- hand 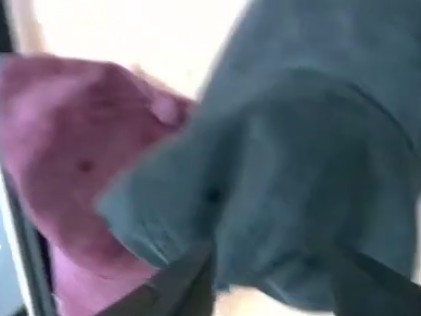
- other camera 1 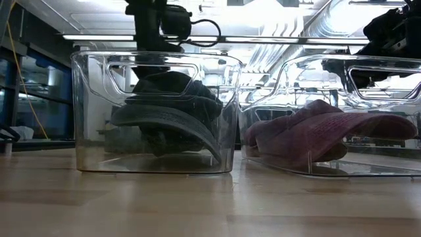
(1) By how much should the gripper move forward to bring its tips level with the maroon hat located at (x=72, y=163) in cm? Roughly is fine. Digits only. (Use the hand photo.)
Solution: 12
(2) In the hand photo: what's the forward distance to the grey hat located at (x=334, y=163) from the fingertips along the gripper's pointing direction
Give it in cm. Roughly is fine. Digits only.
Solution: 6
